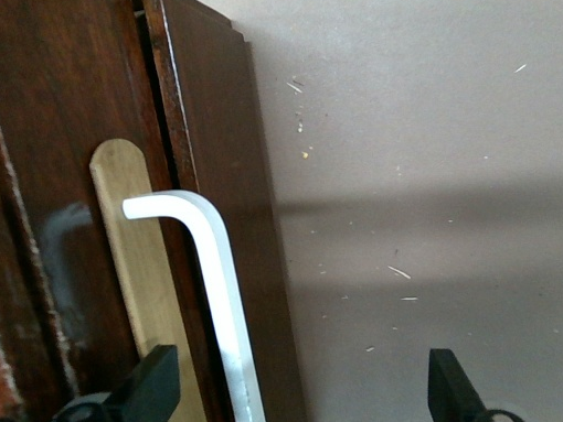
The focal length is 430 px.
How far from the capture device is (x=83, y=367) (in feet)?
0.429

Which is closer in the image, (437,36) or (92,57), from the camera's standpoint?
(92,57)

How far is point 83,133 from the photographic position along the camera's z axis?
14.0cm

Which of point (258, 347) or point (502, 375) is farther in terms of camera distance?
point (502, 375)

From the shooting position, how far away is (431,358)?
0.141m

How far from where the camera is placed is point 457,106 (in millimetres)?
257

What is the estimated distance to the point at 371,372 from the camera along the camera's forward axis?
31.2 cm

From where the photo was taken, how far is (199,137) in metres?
0.190

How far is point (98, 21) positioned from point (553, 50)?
239mm

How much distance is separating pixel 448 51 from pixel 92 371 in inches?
9.67

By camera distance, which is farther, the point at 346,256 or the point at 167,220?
the point at 346,256

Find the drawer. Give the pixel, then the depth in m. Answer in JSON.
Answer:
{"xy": [215, 224], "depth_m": 0.155}

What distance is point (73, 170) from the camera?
0.135 meters

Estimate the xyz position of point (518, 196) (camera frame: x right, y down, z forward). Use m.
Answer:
(0.150, -0.009, 0.259)

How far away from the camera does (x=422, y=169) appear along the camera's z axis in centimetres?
27.0

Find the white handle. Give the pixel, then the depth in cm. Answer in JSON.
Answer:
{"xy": [221, 312], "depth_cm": 15.8}

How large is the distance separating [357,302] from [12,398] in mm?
225

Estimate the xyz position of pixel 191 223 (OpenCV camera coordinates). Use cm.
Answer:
(-3.1, 0.4, 15.2)

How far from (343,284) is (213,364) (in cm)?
13.8
